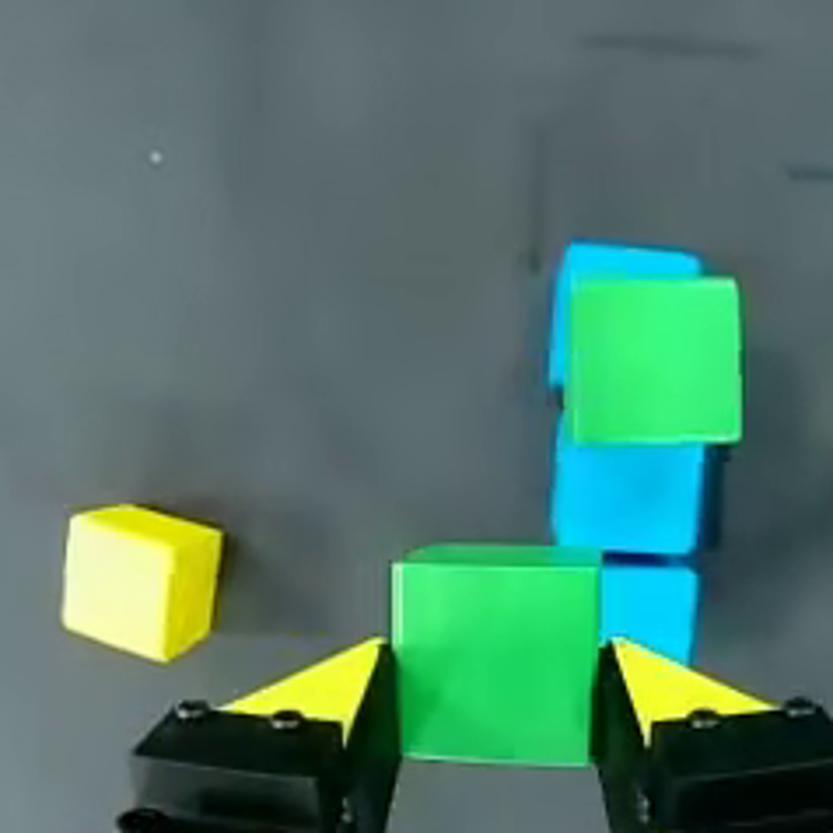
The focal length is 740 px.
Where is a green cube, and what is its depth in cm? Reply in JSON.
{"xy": [652, 379], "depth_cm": 12.7}
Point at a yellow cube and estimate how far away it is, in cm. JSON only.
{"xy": [138, 565], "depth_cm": 15.2}
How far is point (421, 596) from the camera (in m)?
0.099
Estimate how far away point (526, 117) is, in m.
0.189
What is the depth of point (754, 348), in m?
0.185
